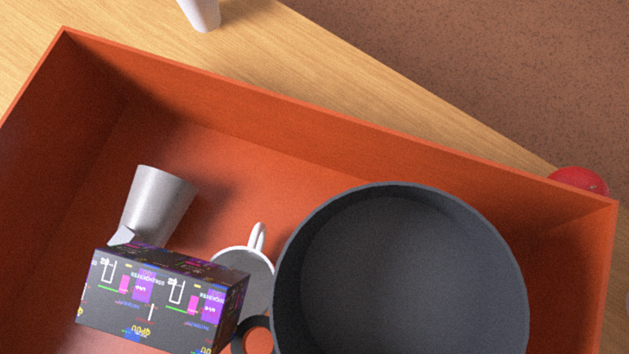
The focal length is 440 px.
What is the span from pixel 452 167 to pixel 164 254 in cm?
30.4

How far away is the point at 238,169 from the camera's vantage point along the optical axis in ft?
1.976

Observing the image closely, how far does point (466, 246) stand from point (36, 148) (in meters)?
0.483

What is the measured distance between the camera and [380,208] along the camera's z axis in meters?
0.459

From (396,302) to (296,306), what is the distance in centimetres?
10.1

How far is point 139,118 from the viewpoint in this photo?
629 mm

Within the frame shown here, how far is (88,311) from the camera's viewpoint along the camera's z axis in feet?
1.261

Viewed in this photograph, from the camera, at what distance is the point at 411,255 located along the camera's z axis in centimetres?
44.9

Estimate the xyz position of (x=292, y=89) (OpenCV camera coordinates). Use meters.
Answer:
(-0.032, -0.130, 0.643)

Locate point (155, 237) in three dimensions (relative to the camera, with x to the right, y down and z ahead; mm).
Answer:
(-187, 71, 520)

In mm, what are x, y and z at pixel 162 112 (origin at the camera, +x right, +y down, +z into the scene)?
(-219, -93, 630)

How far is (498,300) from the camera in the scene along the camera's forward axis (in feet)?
1.280

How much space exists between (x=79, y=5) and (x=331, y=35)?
0.405m

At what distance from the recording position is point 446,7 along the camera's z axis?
1.457 m

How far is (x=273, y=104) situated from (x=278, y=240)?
190 millimetres

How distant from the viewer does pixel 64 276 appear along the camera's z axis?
56.2 centimetres

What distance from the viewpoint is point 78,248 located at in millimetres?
573
